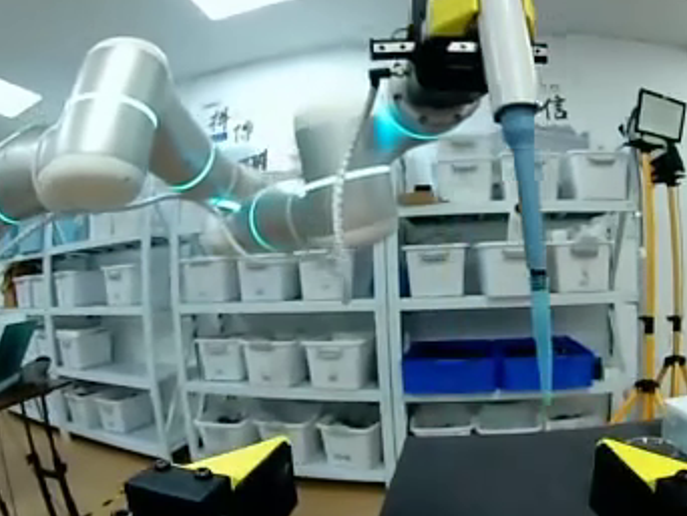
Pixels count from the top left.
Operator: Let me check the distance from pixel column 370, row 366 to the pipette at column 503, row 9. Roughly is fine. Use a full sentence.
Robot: The segment joining pixel column 370, row 366 and the pipette at column 503, row 9 has a length of 1.9 m.
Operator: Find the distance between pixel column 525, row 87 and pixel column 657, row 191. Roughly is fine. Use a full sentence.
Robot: The real-world distance between pixel column 525, row 87 and pixel column 657, row 191 is approximately 2.5 m.
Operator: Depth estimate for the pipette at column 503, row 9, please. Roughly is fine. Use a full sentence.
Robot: In camera coordinates, the pipette at column 503, row 9 has a depth of 0.2 m.
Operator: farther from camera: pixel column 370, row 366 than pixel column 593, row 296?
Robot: Yep.
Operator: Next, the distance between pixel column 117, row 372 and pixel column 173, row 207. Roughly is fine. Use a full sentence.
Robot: Measured in 3D, the distance from pixel column 117, row 372 to pixel column 173, row 207 is 1.2 m.
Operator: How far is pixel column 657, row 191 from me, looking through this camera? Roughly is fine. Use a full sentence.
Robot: The z-distance from the camera to pixel column 657, row 191 is 1.9 m.
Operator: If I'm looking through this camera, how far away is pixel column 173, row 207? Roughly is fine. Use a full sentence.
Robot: The camera depth at pixel column 173, row 207 is 2.3 m.
